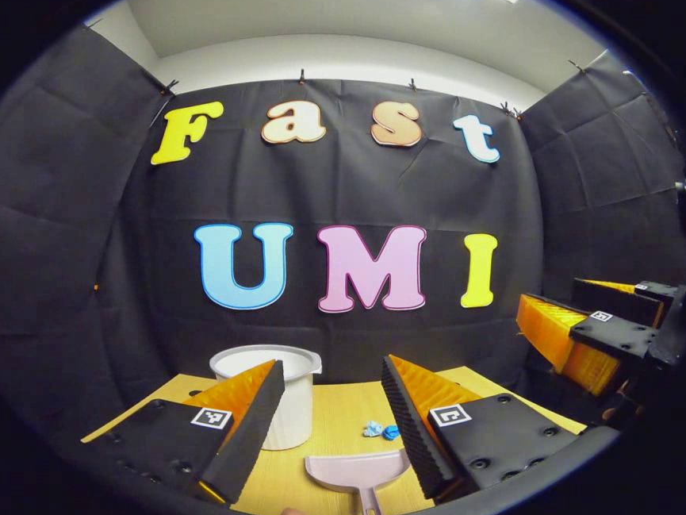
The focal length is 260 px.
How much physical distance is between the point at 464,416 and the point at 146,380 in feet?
3.430

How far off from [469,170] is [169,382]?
1.420 metres

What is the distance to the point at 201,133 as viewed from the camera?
0.738 metres

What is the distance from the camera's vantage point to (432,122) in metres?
0.877

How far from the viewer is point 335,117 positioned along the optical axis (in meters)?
0.824

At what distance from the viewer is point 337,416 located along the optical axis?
0.547 m

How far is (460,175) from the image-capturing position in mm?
865

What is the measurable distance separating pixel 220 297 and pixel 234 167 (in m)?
0.491

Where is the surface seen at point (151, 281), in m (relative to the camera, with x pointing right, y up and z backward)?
(-0.646, -0.087, -0.684)

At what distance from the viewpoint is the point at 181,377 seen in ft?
2.202

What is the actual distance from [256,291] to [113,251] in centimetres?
53.2

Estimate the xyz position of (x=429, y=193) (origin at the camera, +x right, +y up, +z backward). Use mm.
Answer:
(307, 258, -838)

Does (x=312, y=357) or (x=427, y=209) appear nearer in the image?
(x=312, y=357)

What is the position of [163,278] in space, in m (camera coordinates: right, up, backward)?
(-0.594, -0.076, -0.692)

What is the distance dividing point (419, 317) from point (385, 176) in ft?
1.797

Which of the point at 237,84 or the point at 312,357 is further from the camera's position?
the point at 237,84

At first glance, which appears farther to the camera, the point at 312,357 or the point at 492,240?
the point at 492,240

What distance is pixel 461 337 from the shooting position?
0.813m

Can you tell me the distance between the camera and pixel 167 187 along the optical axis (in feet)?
2.338

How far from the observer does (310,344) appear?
743mm

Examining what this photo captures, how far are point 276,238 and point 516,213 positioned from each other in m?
0.966
